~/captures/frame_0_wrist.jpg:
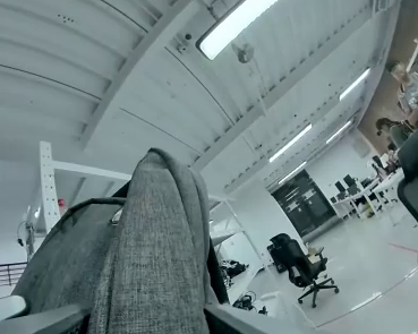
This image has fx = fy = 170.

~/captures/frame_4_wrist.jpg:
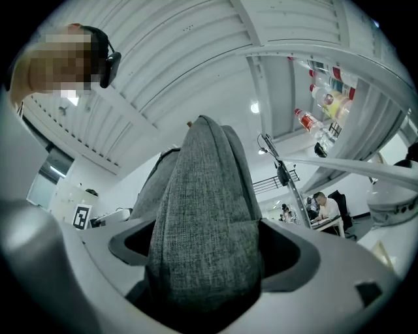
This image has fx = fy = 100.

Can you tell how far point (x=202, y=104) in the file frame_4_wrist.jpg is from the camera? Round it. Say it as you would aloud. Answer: One hundred twenty-eight centimetres
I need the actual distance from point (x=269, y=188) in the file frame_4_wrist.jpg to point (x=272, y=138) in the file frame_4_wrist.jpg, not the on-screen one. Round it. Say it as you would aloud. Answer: Six hundred twenty-three centimetres
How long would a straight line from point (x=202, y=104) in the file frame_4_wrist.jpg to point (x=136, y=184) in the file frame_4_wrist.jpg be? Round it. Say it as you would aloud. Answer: Two hundred seventy-seven centimetres
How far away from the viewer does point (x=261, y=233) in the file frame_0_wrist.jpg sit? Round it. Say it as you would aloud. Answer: Four hundred seventy-one centimetres
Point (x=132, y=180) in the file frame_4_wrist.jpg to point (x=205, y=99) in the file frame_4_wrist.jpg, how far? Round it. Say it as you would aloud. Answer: Two hundred eighty-three centimetres
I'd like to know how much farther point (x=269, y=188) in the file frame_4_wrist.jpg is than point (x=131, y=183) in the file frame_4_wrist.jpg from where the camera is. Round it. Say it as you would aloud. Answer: Three hundred twenty-three centimetres
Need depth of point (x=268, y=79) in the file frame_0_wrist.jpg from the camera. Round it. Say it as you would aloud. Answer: Two hundred sixty-three centimetres
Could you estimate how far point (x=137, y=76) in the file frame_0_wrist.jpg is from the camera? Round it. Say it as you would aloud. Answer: One hundred thirty-four centimetres
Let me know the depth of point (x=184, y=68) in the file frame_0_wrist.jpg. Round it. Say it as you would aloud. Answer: One hundred seventy-six centimetres
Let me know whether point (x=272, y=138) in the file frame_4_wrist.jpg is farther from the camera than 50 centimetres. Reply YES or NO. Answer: YES
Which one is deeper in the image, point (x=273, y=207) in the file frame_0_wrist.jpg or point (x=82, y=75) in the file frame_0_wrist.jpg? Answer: Point (x=273, y=207) in the file frame_0_wrist.jpg
